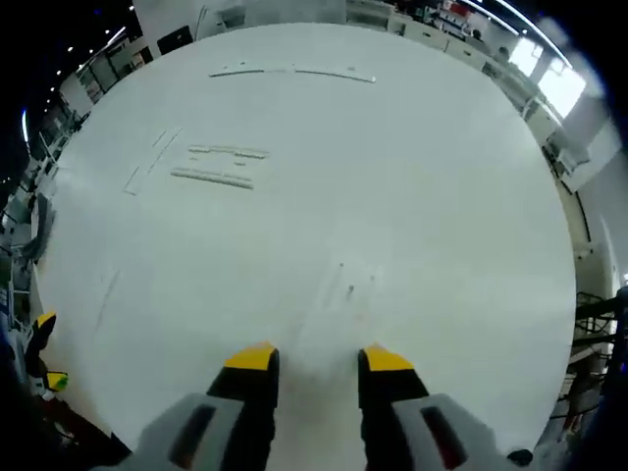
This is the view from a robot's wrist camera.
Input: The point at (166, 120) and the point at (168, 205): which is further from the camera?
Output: the point at (166, 120)
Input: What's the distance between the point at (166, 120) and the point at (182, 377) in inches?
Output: ~13.5 inches
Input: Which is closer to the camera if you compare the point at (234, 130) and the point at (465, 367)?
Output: the point at (465, 367)
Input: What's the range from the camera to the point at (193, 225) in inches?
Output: ~6.0 inches
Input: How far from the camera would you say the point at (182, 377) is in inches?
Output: ~4.5 inches
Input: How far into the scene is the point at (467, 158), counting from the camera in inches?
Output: ~7.1 inches
